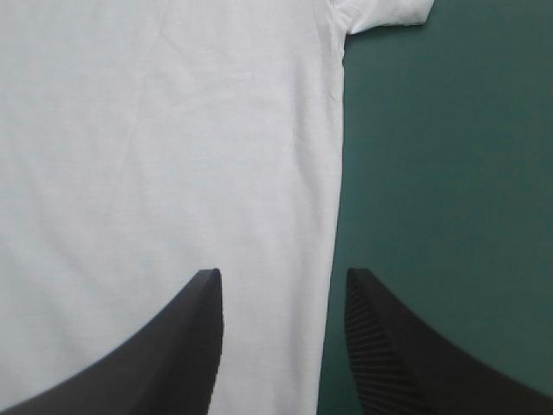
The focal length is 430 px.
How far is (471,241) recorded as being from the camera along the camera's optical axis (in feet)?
0.841

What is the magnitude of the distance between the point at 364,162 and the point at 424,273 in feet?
0.261

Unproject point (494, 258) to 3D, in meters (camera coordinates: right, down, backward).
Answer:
(0.128, 0.041, -0.251)

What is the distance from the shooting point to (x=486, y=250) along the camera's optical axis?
253mm

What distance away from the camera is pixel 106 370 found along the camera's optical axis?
0.072m

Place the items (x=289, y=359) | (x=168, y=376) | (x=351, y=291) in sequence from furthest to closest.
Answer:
(x=289, y=359)
(x=351, y=291)
(x=168, y=376)

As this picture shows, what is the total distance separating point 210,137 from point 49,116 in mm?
129

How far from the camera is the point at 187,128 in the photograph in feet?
1.017

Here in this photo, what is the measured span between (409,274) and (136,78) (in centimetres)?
24.4

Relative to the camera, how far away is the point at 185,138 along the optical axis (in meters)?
0.306

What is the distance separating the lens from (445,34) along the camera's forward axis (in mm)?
316

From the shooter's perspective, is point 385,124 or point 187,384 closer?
point 187,384

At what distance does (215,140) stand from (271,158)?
0.143ft

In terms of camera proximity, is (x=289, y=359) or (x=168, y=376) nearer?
(x=168, y=376)

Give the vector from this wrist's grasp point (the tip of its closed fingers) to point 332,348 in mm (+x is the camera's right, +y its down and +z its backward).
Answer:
(31, 59, -120)

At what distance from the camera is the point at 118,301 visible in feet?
0.873

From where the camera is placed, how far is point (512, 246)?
25.2 centimetres

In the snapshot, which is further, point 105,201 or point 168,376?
point 105,201

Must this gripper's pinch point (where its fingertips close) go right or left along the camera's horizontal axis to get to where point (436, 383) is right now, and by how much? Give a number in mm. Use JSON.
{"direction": "right", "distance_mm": 24}

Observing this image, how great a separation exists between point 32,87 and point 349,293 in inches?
12.97

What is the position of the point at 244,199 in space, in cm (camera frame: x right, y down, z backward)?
(-2.0, 0.8, -28.3)

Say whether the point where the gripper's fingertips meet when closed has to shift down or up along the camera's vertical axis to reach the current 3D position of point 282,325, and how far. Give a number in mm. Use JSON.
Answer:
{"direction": "down", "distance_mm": 48}

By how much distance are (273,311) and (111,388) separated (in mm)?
194

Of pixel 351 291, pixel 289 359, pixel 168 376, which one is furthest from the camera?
pixel 289 359

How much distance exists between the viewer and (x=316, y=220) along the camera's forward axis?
272 millimetres

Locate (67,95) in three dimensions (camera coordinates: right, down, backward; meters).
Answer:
(-0.161, -0.071, -0.334)

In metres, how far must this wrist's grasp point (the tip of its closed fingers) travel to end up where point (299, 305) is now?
0.137
